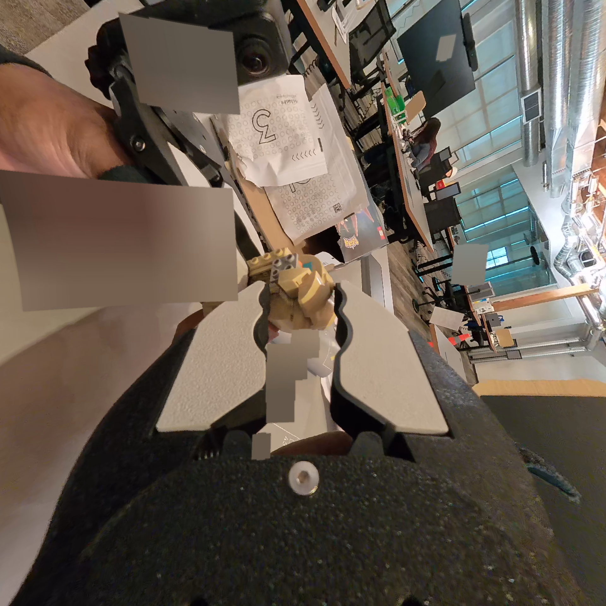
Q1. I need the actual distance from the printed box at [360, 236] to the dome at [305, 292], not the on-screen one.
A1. 39.3 cm

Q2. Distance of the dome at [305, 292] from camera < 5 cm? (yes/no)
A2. no

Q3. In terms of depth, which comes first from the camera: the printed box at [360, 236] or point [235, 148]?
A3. Point [235, 148], by the look of it.

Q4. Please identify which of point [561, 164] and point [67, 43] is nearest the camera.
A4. Point [67, 43], by the look of it.

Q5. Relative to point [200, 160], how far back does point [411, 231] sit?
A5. Point [411, 231] sits 244.3 cm further back.

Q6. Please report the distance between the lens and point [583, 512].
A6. Maybe 37.3 cm.

